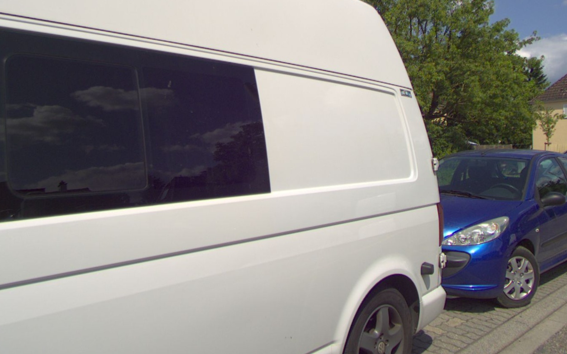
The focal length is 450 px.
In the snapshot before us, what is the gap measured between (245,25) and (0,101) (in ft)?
3.32

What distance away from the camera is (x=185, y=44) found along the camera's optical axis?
1.74 m

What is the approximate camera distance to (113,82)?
1610mm

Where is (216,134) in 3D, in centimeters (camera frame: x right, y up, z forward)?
(-28, 17, 182)

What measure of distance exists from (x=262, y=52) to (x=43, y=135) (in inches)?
38.6

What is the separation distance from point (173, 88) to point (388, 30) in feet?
6.06

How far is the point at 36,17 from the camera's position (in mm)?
1407

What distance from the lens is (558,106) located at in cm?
4688

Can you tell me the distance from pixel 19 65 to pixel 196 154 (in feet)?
2.20

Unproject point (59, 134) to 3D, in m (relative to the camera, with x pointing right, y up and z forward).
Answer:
(-0.79, 0.15, 1.54)

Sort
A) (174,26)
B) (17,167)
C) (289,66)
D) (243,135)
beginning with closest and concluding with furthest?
(17,167), (174,26), (243,135), (289,66)

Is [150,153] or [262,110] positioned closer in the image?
[150,153]

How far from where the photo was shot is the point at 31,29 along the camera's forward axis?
4.70ft

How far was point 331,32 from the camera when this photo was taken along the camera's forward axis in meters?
2.56

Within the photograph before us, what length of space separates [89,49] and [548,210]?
4707 mm

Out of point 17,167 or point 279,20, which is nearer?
point 17,167

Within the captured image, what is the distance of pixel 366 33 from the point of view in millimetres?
2809

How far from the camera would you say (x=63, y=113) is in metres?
1.47

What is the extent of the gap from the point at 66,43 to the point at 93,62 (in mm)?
107

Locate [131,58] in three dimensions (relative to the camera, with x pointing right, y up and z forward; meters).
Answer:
(-0.58, 0.43, 1.64)

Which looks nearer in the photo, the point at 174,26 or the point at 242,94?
the point at 174,26

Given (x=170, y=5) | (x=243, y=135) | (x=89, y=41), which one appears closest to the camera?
(x=89, y=41)

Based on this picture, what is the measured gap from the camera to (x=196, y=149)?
5.63 ft
